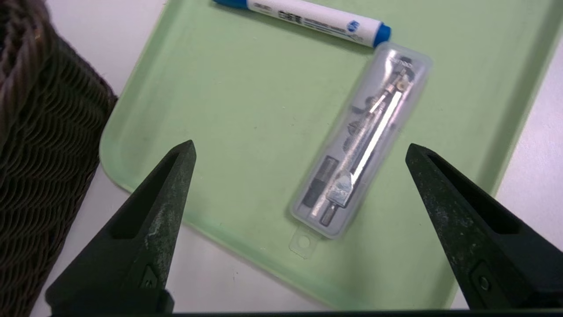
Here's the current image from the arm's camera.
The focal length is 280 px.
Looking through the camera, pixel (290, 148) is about 0.196 m away.
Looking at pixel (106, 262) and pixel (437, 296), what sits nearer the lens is pixel (106, 262).
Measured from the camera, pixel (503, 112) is 0.165 m away.
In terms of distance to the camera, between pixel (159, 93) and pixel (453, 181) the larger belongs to pixel (159, 93).
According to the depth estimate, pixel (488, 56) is 0.173 m from the camera.
